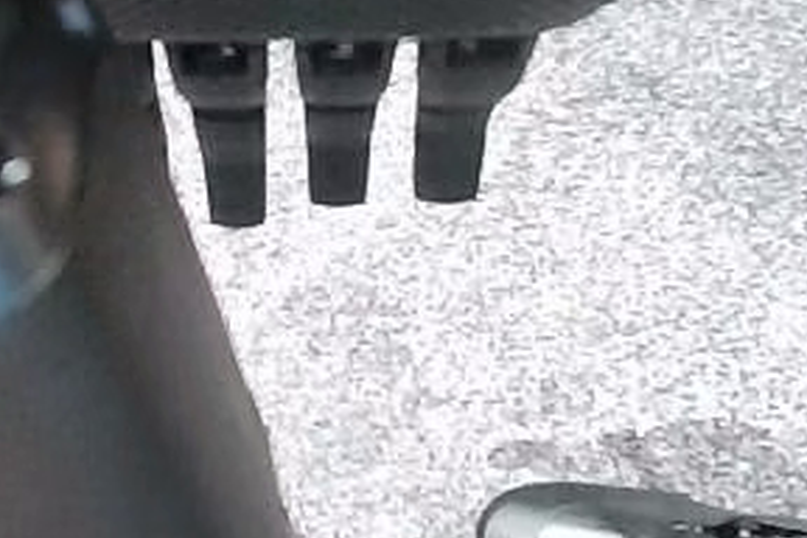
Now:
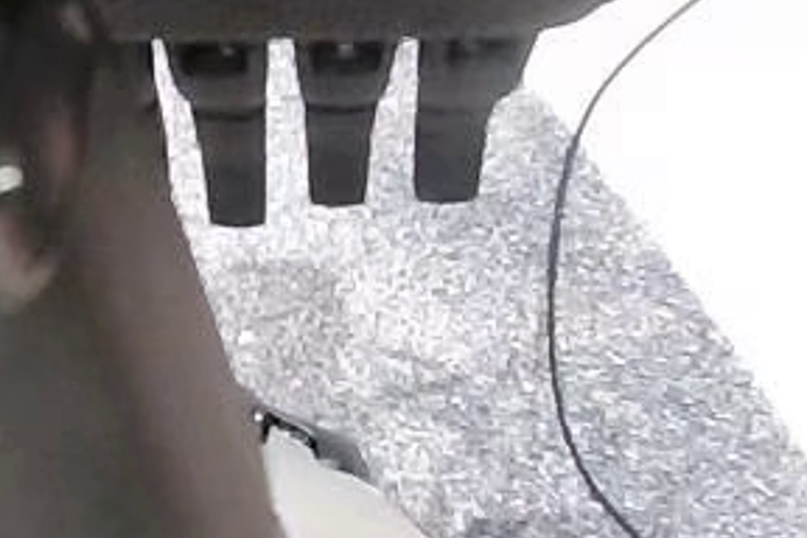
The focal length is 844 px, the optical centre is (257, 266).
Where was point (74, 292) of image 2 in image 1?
on the gripper
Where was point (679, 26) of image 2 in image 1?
out of view
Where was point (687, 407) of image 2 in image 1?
out of view
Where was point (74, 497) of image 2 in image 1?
on the gripper
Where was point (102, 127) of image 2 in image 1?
on the gripper
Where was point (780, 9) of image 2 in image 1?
out of view
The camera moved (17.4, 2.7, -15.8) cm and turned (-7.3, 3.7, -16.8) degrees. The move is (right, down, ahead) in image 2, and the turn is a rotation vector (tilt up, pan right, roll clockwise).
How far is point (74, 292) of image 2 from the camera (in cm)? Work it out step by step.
Match in image 1: it moves with the camera, so can't triangulate
Depth ≈ 6.2 cm
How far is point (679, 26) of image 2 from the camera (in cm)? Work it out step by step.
Match in image 1: out of view, so can't triangulate
Depth ≈ 64.3 cm
